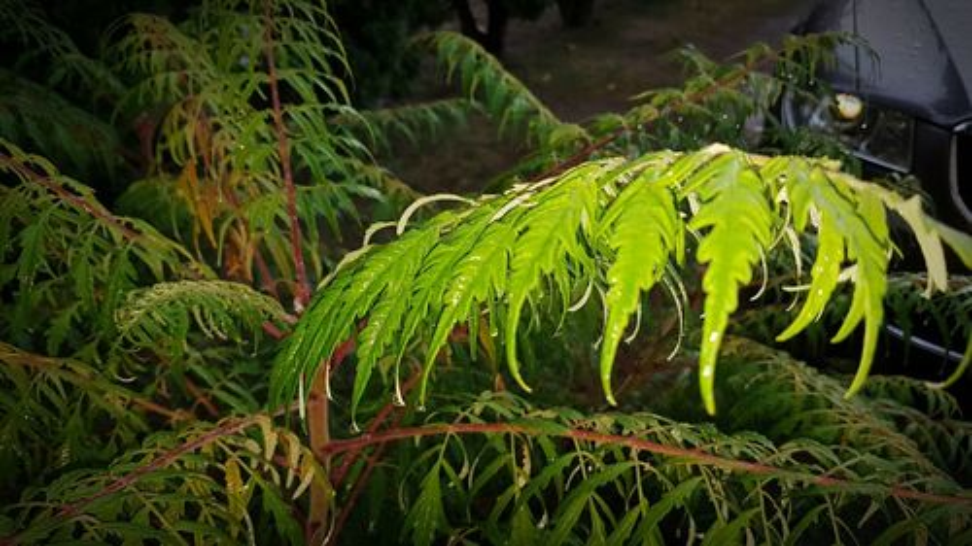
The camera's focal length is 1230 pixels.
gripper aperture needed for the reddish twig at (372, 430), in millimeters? That'd be about 4 millimeters.
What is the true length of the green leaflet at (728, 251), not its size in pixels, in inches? It's 3.3 inches long.
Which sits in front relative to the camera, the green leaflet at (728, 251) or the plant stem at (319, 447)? That's the green leaflet.
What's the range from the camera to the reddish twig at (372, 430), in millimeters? It's 659 millimeters away.
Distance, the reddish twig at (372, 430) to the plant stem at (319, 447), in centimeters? About 3.1 centimeters apart.
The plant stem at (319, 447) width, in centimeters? Around 1.0 centimeters, I'd say.
